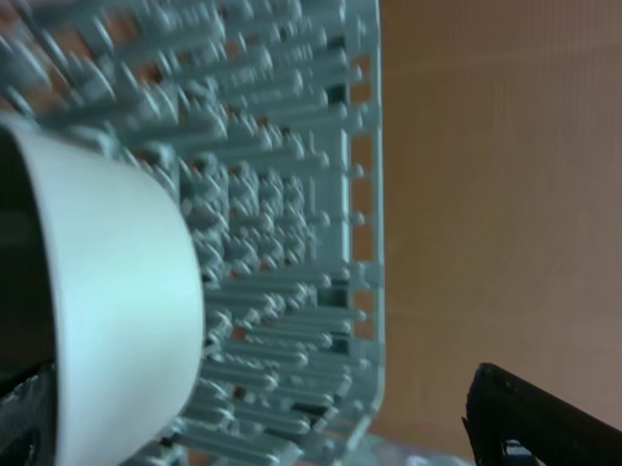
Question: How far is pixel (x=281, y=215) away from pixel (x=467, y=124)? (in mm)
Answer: 324mm

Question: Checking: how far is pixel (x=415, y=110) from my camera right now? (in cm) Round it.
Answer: 62cm

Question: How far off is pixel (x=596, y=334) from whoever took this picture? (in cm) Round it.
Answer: 56cm

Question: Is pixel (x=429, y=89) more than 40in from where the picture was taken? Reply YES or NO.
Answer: NO

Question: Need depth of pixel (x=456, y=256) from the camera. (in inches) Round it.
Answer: 24in

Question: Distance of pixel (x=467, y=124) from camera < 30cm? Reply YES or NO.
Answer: NO

